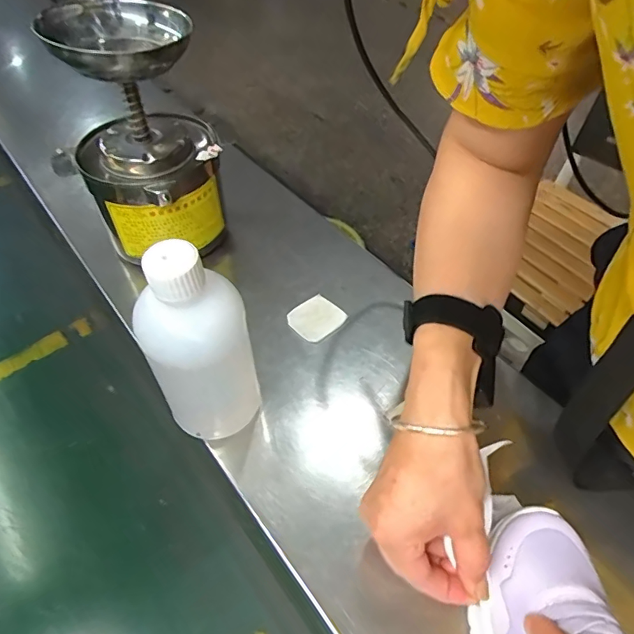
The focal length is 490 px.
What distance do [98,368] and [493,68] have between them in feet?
1.438

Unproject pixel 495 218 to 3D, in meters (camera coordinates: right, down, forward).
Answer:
(0.123, -0.068, 0.333)

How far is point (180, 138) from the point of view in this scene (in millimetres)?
503

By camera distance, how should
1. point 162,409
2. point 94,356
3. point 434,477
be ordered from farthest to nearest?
point 94,356, point 162,409, point 434,477

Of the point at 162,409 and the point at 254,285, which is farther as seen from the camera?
the point at 254,285

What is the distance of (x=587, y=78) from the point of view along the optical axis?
0.257 meters

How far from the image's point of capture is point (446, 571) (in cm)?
31.4

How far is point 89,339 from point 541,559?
45.5cm

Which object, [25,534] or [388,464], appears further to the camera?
[25,534]

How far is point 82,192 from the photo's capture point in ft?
2.100

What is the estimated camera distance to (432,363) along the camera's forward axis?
0.300 m

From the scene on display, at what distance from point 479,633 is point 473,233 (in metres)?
0.257

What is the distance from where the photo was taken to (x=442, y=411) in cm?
28.9

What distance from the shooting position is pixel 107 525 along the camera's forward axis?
1.285ft

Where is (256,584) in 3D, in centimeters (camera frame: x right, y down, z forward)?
(-4.6, 20.0, 36.3)

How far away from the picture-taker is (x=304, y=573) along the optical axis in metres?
0.340

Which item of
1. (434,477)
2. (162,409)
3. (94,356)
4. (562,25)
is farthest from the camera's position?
(94,356)

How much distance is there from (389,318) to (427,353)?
18.8 centimetres

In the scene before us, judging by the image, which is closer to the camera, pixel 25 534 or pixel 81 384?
pixel 25 534

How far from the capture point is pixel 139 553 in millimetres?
379

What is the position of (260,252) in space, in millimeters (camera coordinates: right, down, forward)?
(-67, -76, 573)

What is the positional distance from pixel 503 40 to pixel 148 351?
0.903 feet

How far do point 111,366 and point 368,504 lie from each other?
0.318 meters
